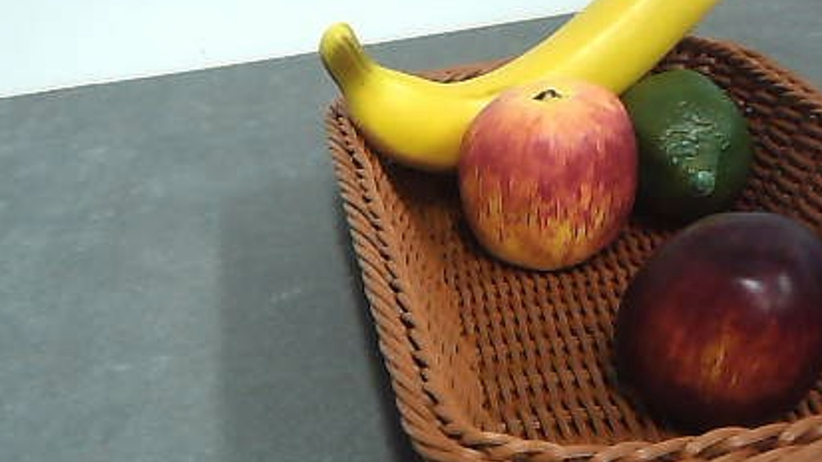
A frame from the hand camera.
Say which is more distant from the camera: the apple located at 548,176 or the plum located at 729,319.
The apple.
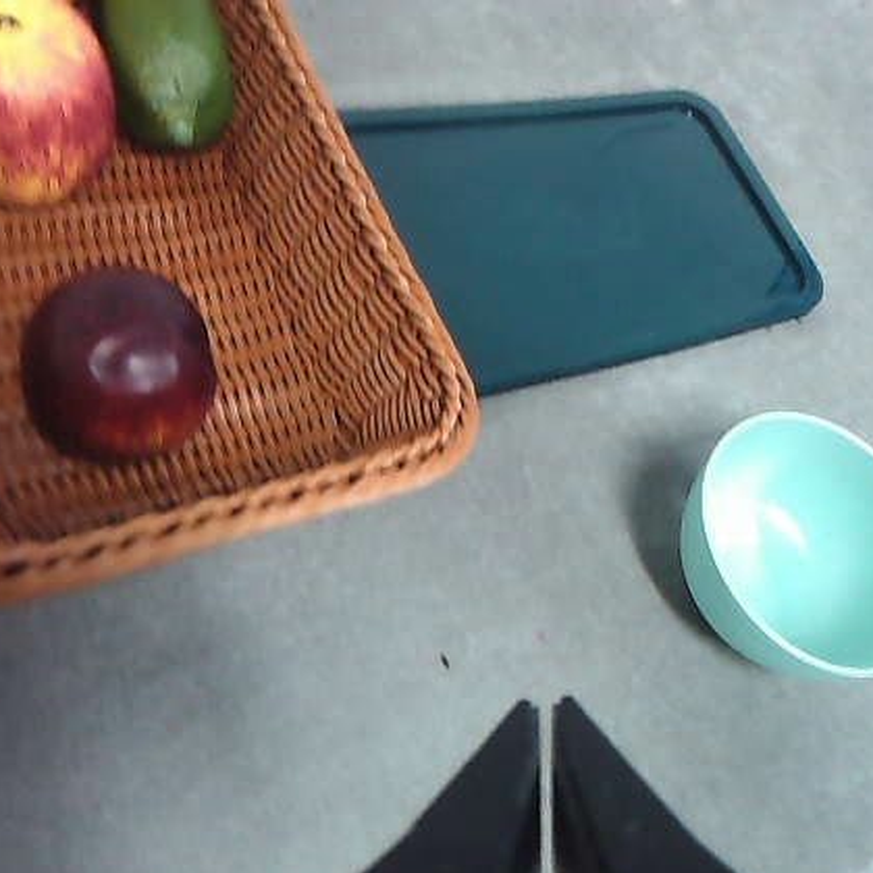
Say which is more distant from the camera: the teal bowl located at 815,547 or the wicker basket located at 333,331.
The teal bowl.
